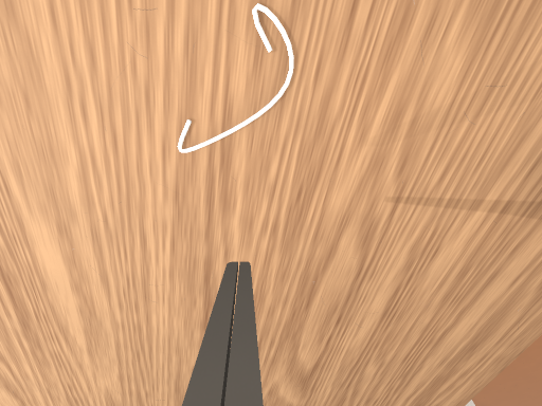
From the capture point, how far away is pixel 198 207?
0.211m

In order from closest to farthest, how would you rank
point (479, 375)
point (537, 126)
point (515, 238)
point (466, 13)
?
point (466, 13)
point (537, 126)
point (515, 238)
point (479, 375)

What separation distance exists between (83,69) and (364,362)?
1.299ft

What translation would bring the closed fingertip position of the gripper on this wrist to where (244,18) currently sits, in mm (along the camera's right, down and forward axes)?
(1, -140, 17)

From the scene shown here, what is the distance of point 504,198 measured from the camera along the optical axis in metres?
0.207

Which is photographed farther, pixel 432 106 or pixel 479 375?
pixel 479 375

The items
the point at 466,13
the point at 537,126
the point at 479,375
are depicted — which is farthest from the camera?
the point at 479,375

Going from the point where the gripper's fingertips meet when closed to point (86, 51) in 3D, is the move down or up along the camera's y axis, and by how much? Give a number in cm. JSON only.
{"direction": "up", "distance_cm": 12.6}

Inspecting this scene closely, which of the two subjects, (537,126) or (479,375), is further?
(479,375)

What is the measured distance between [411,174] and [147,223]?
218 millimetres

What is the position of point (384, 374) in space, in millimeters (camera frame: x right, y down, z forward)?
(146, 220, 329)

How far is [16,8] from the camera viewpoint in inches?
5.84

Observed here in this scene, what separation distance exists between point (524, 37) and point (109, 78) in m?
0.258

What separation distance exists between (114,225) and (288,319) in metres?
0.195

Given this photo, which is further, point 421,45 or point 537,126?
point 537,126

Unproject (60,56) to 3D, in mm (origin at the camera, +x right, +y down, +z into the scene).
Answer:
(-131, -91, 160)

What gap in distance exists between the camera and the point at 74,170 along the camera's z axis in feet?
0.643

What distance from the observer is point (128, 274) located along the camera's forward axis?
0.246 m

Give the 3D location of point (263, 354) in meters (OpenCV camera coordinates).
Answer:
(-0.010, 0.182, 0.308)

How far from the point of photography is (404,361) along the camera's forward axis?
31.4 cm

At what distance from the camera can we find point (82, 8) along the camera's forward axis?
0.148 meters

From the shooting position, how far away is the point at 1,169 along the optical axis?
19.5 cm

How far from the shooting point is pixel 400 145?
187mm

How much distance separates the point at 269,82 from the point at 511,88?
0.159m

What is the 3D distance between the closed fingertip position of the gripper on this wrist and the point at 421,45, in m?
0.170

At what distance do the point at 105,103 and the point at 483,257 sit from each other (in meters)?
0.335
